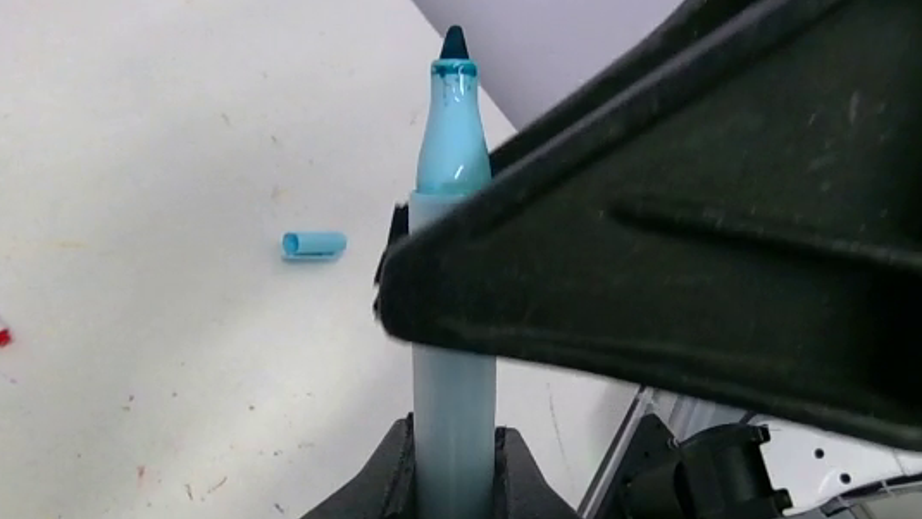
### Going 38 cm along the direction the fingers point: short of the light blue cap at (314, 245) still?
No

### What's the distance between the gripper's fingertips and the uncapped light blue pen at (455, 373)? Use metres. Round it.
0.05 m

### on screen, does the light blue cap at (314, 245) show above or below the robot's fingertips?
Above

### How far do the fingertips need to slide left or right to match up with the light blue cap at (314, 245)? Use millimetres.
Left 120 mm

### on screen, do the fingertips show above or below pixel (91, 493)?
Above

